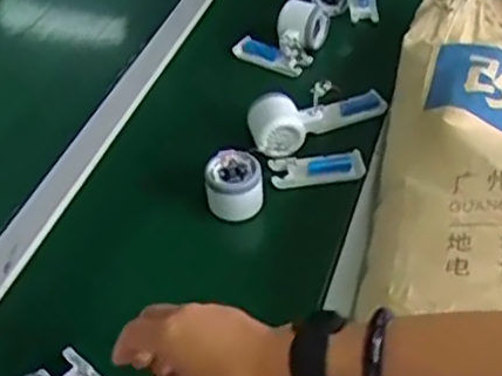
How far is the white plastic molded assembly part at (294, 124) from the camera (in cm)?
86.0
